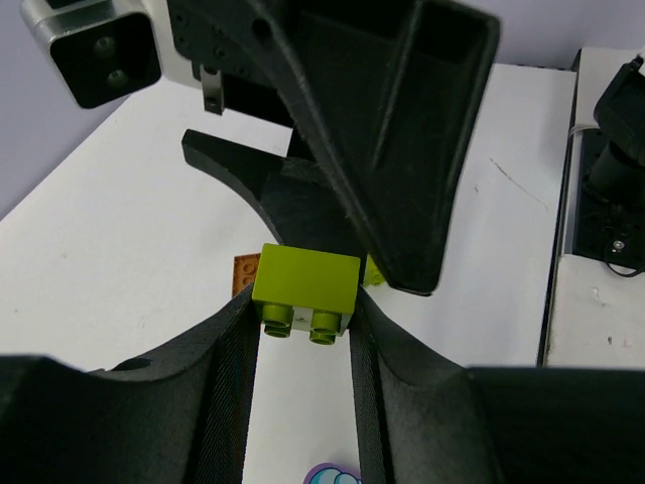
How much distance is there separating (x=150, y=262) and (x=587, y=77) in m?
0.646

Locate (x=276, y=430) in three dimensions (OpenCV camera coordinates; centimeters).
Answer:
(-4.0, 16.6, 35.1)

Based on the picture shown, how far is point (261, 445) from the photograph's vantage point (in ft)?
1.135

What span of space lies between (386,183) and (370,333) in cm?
3.9

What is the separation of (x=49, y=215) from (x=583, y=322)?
0.657m

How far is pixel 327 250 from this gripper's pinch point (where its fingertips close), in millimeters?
34

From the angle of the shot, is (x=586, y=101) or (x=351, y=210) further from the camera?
(x=586, y=101)

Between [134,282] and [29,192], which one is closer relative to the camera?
[134,282]

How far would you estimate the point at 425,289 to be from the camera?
99 mm

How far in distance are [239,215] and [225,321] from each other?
1.340 ft

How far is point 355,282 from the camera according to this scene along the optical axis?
0.400 ft

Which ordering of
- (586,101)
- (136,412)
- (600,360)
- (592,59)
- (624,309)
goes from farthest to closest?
(592,59) → (586,101) → (624,309) → (600,360) → (136,412)

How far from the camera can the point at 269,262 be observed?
0.122m

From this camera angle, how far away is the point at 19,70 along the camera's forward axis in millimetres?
524

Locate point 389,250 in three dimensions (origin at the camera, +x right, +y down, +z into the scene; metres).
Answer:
(0.017, 0.002, 0.100)

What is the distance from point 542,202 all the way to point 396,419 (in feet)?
1.556

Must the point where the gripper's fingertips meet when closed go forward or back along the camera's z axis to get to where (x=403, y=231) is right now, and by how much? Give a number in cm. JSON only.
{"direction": "back", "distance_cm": 4.7}

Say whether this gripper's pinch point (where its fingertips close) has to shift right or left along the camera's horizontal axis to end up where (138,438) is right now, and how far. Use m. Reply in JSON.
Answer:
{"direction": "left", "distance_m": 0.020}

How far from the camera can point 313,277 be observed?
0.121 metres

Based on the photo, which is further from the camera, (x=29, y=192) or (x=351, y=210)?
(x=29, y=192)

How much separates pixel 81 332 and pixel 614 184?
1.949 feet

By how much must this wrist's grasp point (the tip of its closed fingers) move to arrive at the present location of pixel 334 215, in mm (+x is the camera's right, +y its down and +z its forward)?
(12, -32, 38)

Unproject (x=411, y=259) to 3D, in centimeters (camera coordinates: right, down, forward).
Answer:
(2.3, 0.4, 10.0)

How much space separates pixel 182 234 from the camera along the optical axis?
496 mm

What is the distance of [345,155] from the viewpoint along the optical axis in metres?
0.105

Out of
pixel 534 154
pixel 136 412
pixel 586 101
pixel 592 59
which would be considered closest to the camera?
pixel 136 412

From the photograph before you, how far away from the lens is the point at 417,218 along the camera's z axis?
0.341ft
